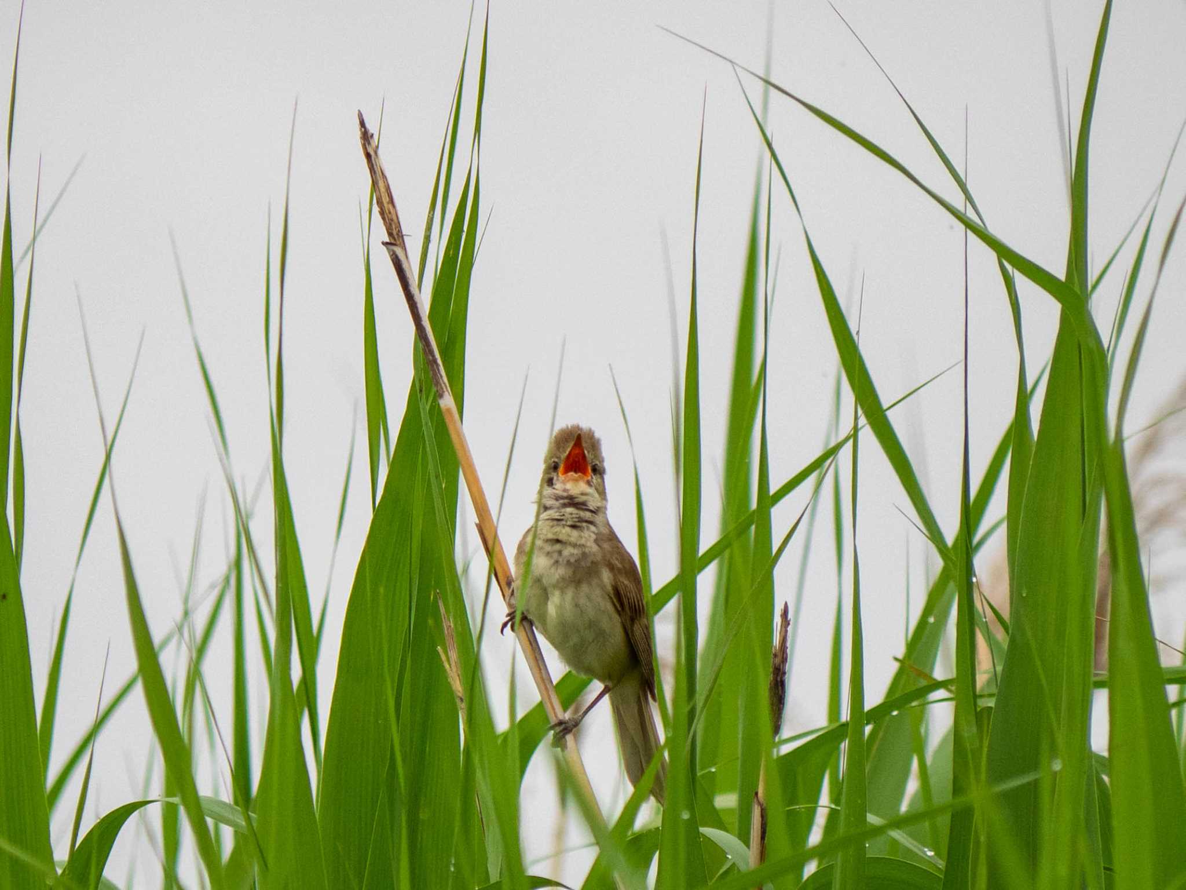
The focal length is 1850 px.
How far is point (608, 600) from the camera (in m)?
0.593
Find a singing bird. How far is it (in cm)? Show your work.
Pixel: (589, 595)
Endpoints: (557, 431), (661, 801)
Span in the image = √((661 − 557)² + (801 − 431)²) = 384 px
Actual span ≈ 12.3 cm
Depth = focal length × actual span / span in the image = 1850 × 12.3 / 384 = 59.3 cm
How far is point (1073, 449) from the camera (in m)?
0.352
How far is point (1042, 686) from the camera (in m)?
0.346
